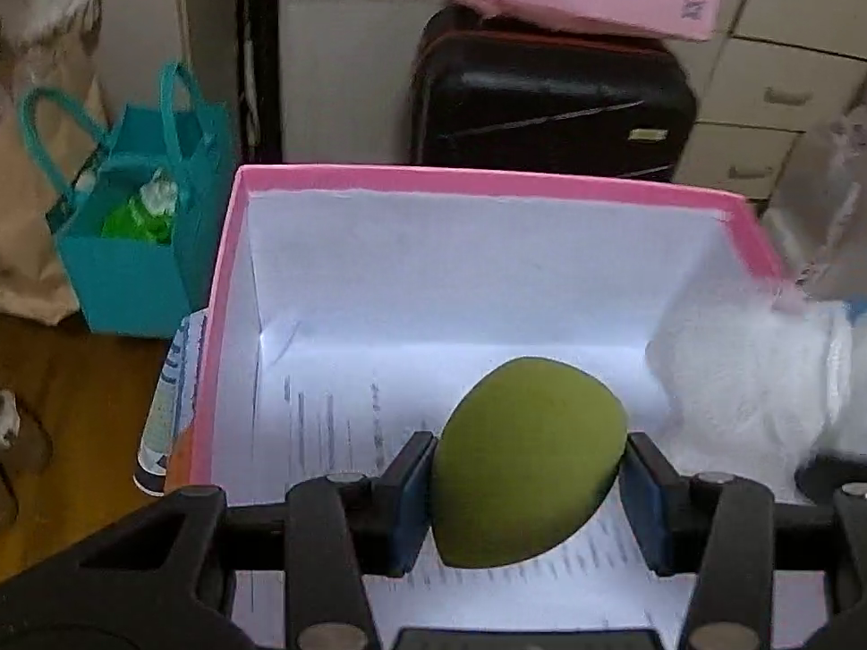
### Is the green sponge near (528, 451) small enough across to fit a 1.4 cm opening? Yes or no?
no

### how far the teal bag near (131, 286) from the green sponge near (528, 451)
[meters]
0.783 m

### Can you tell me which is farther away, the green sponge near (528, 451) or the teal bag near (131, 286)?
the teal bag

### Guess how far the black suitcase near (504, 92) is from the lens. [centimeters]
76.2 cm

